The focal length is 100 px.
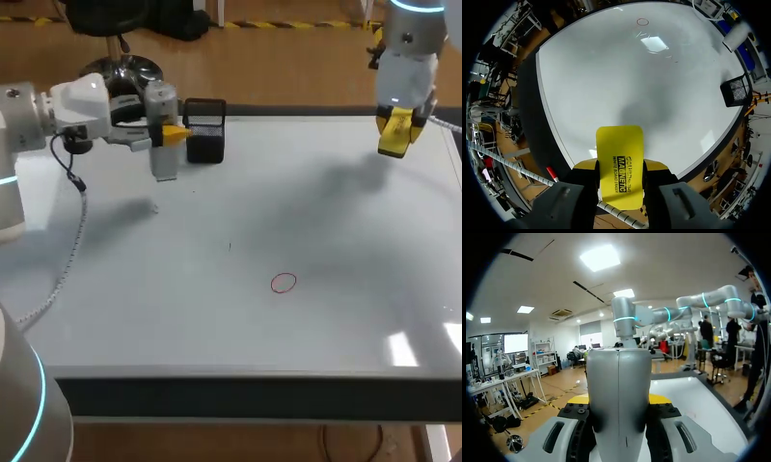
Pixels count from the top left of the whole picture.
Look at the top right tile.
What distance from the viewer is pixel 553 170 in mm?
211

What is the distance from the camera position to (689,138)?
187 mm

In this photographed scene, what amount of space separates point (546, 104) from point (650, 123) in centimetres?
25.8

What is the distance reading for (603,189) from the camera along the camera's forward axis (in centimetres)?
8.5

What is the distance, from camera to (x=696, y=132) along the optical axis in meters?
0.19

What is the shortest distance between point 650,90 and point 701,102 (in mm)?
138

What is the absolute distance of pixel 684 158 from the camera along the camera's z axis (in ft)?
0.61

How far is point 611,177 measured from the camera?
87 mm

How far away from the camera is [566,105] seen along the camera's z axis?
20.4 centimetres

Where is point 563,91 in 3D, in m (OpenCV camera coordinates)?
(-0.135, -0.059, 0.205)

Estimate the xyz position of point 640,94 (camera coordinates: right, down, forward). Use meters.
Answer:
(0.039, -0.045, 0.195)

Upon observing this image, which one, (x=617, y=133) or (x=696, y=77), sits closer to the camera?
(x=617, y=133)

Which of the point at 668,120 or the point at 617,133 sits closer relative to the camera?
the point at 617,133

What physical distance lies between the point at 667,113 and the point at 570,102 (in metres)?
0.21

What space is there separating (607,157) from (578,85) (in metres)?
0.18

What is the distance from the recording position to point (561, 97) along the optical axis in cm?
20.5

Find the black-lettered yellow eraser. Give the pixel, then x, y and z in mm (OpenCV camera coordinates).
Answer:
(619,143), at (-1, 25, 94)

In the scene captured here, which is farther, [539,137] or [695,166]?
[539,137]
